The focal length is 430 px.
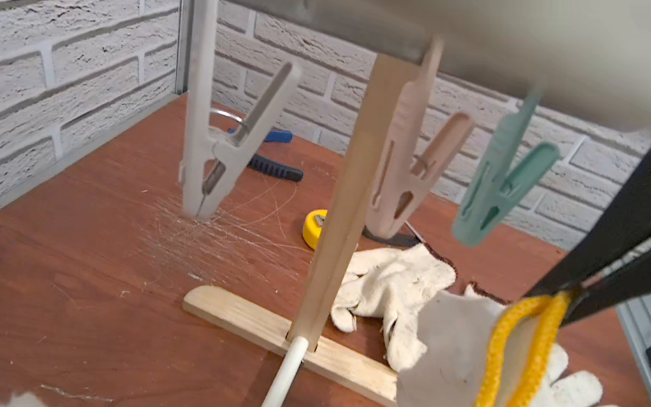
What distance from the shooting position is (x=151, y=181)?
1.672ft

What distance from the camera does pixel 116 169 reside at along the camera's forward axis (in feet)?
1.666

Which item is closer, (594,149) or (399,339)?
(399,339)

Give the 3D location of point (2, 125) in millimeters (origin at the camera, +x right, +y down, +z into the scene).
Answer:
(-327, -73, 427)

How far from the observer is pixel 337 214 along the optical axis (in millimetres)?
293

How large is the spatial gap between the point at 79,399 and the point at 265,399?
0.442 ft

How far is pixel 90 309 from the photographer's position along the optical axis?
356mm

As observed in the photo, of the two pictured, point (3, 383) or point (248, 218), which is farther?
point (248, 218)

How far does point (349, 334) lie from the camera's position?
1.364ft

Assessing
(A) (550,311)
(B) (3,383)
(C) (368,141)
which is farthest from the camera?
(B) (3,383)

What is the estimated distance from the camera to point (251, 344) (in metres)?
0.375

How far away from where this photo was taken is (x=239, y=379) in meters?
0.347

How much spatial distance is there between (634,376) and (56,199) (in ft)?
2.182

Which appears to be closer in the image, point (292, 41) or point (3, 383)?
point (3, 383)

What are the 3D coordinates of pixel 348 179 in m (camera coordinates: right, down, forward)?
(0.014, -0.013, 0.276)

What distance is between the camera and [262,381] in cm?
35.2

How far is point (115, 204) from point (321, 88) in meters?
0.379

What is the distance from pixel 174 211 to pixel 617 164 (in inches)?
24.35

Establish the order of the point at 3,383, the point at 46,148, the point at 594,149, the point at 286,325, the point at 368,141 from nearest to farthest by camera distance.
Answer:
the point at 368,141, the point at 3,383, the point at 286,325, the point at 46,148, the point at 594,149

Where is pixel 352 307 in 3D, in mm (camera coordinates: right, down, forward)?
(27, 102, 438)

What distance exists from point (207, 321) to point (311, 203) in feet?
0.742

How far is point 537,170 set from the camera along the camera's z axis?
0.559 ft

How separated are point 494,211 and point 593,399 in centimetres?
37.3
